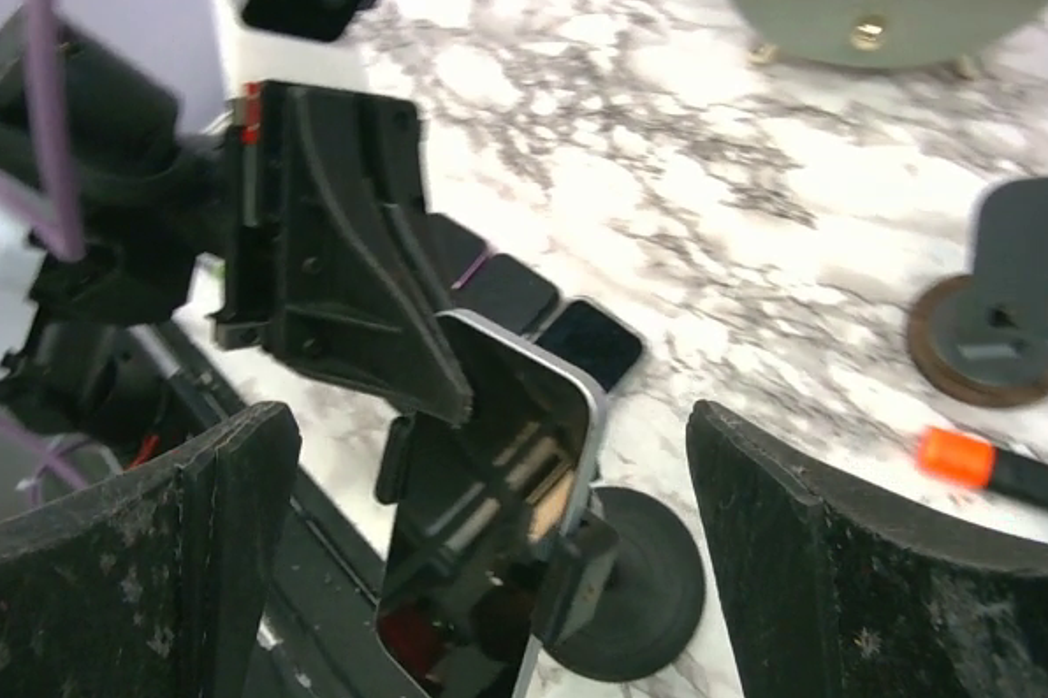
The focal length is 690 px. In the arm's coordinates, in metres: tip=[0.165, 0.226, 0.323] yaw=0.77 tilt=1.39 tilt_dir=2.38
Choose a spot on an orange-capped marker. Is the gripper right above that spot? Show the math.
Orange-capped marker: pixel (964, 459)
Going straight down, the gripper lands at: (548, 499)
Gap right in the image ~ 0.198 m
Gap up in the image ~ 0.069 m
Image right, in the arm's axes = (cos(yaw), sin(yaw)) = (cos(0.77), sin(0.77)) = (0.718, 0.696)
Image up, in the arm's axes = (-sin(yaw), cos(yaw)) = (-0.696, 0.718)
Move = gap right * image right + gap up * image up = 0.198 * (0.718, 0.696) + 0.069 * (-0.696, 0.718) = (0.094, 0.187) m
Goal = tip + move = (0.165, 0.226) + (0.094, 0.187) = (0.259, 0.413) m
Distance to move = sqrt(0.094**2 + 0.187**2) = 0.209 m
Lined up (within 0.02 m)? 0.209 >= 0.02, so no
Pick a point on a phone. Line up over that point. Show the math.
Phone: pixel (496, 486)
Going straight down, the gripper lands at: (548, 499)
Gap right in the image ~ -0.019 m
Gap up in the image ~ 0.008 m
Image right, in the arm's axes = (cos(yaw), sin(yaw)) = (cos(0.77), sin(0.77)) = (0.718, 0.696)
Image up, in the arm's axes = (-sin(yaw), cos(yaw)) = (-0.696, 0.718)
Move = gap right * image right + gap up * image up = -0.019 * (0.718, 0.696) + 0.008 * (-0.696, 0.718) = (-0.019, -0.007) m
Goal = tip + move = (0.165, 0.226) + (-0.019, -0.007) = (0.146, 0.219) m
Distance to move = sqrt((-0.019)**2 + (-0.007)**2) = 0.02025 m
Lined up before moving (within 0.02 m)? 0.02025 >= 0.02, so no
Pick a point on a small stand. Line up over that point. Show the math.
Small stand: pixel (989, 336)
Going straight down, the gripper lands at: (548, 499)
Gap right in the image ~ 0.214 m
Gap up in the image ~ 0.123 m
Image right, in the arm's axes = (cos(yaw), sin(yaw)) = (cos(0.77), sin(0.77)) = (0.718, 0.696)
Image up, in the arm's axes = (-sin(yaw), cos(yaw)) = (-0.696, 0.718)
Move = gap right * image right + gap up * image up = 0.214 * (0.718, 0.696) + 0.123 * (-0.696, 0.718) = (0.068, 0.237) m
Goal = tip + move = (0.165, 0.226) + (0.068, 0.237) = (0.233, 0.463) m
Distance to move = sqrt(0.068**2 + 0.237**2) = 0.247 m
Lined up before moving (within 0.02 m)? 0.247 >= 0.02, so no
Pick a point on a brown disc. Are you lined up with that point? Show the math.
Brown disc: pixel (973, 392)
Going straight down, the gripper lands at: (548, 499)
Gap right in the image ~ 0.217 m
Gap up in the image ~ 0.112 m
Image right, in the arm's axes = (cos(yaw), sin(yaw)) = (cos(0.77), sin(0.77)) = (0.718, 0.696)
Image up, in the arm's axes = (-sin(yaw), cos(yaw)) = (-0.696, 0.718)
Move = gap right * image right + gap up * image up = 0.217 * (0.718, 0.696) + 0.112 * (-0.696, 0.718) = (0.078, 0.231) m
Goal = tip + move = (0.165, 0.226) + (0.078, 0.231) = (0.243, 0.457) m
Distance to move = sqrt(0.078**2 + 0.231**2) = 0.244 m
Lined up (within 0.02 m)? 0.244 >= 0.02, so no
